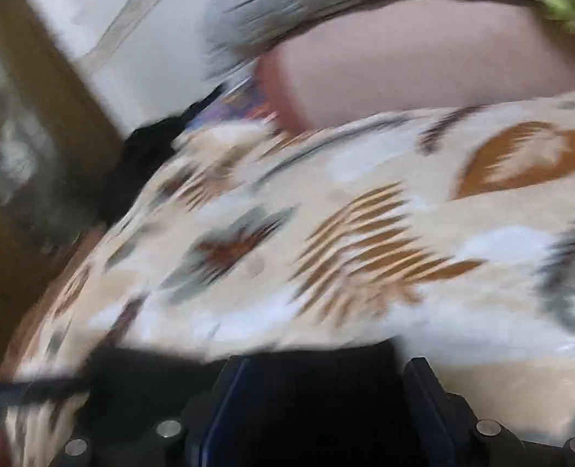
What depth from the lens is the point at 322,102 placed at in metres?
0.53

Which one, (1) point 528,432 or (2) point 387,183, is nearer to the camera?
(1) point 528,432

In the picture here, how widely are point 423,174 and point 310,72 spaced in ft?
1.03

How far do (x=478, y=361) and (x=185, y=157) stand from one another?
2.301 feet

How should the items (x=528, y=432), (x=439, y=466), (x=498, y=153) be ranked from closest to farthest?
(x=439, y=466), (x=528, y=432), (x=498, y=153)

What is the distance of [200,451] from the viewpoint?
0.222ft

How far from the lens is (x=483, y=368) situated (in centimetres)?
14.1

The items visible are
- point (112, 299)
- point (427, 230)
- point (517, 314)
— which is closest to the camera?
point (517, 314)

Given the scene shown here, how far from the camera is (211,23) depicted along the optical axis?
1.727 ft

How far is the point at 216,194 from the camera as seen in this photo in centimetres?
51.2

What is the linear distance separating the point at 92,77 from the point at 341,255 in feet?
4.37

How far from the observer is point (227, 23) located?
511 millimetres

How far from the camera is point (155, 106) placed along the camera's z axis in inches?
46.15

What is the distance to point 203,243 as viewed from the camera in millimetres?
402

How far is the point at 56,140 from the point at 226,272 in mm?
1127

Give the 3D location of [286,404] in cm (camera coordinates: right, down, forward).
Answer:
(-0.2, 8.9, 16.0)

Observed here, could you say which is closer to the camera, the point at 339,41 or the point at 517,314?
the point at 517,314

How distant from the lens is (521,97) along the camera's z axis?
0.34 m

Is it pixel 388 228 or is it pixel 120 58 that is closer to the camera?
pixel 388 228

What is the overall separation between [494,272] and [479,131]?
19.7 centimetres

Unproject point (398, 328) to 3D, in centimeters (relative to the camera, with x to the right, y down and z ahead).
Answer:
(6.6, 5.6, 18.7)

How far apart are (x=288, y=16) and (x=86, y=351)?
56.7 centimetres

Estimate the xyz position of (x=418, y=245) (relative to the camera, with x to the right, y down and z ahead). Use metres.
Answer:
(0.094, 0.007, 0.229)
